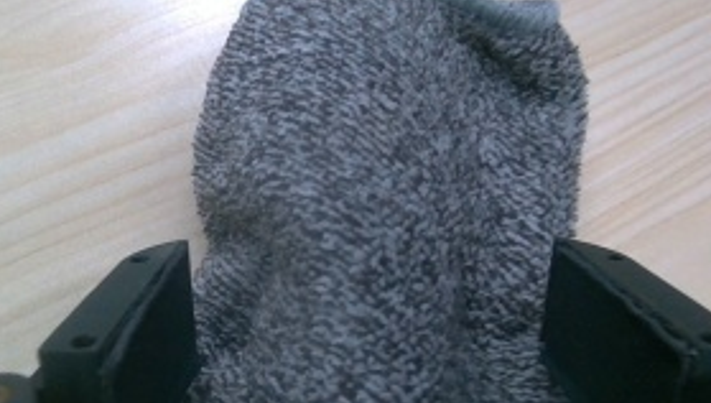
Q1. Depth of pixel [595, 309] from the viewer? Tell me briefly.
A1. I'd say 8.4cm.

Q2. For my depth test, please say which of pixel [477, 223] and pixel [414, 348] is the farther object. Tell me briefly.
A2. The farther one is pixel [477, 223].

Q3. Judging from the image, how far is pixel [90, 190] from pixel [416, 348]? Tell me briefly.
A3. Looks like 11.1cm.

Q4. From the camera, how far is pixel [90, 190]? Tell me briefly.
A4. Somewhere near 14.7cm.

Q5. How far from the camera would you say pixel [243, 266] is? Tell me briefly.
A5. I'd estimate 9.4cm.

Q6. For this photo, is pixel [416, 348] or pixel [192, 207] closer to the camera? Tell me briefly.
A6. The closer one is pixel [416, 348].

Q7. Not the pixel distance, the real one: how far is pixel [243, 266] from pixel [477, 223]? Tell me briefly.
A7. ~4.4cm

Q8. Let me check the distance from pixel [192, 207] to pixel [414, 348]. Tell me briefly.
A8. 9.2cm

